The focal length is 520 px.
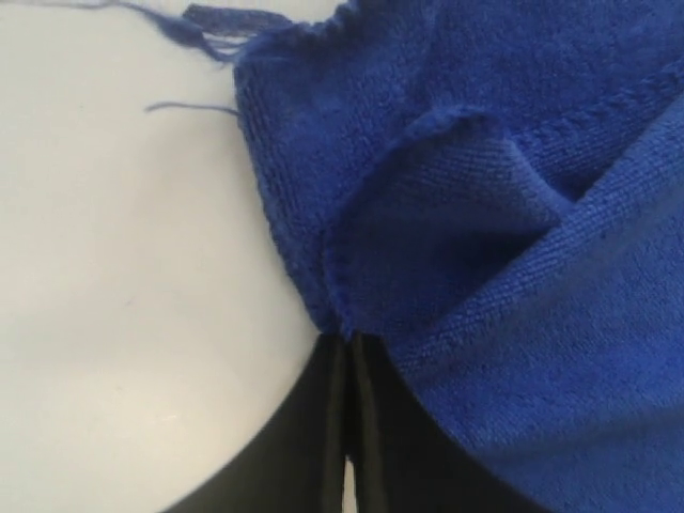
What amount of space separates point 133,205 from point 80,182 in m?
0.013

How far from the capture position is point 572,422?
0.455ft

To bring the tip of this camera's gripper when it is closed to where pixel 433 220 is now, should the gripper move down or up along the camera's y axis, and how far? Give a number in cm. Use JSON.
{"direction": "up", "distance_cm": 3.5}

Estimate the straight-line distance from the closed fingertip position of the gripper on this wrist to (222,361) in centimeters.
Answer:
4.1

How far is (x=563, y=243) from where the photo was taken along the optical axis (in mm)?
131

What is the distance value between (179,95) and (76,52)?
0.98 inches

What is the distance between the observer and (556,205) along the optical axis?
0.434ft

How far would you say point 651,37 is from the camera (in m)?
0.141

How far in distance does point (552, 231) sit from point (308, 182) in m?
0.062

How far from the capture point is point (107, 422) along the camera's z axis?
140 mm

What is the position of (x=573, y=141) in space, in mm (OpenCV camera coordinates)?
(60, -24, 137)

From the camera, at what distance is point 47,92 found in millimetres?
127

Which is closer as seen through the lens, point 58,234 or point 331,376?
point 331,376

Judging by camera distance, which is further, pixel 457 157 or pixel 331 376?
pixel 457 157

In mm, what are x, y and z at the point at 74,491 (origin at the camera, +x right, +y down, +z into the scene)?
(-71, 69, 141)

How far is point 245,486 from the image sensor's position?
0.209 ft

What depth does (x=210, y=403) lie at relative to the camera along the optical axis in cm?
14.4

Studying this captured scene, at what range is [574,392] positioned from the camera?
0.140 metres

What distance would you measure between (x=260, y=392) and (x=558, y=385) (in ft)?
0.263

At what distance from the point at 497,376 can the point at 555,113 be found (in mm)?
70

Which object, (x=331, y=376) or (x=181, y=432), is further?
(x=181, y=432)

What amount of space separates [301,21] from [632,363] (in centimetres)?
12.4

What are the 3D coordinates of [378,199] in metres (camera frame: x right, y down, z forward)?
(0.010, -0.008, 0.129)

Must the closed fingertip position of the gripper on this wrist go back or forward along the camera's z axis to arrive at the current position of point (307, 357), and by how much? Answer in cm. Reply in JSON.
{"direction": "forward", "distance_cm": 2.7}

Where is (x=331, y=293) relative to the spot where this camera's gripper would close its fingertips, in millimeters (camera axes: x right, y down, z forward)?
(-4, -17, 12)
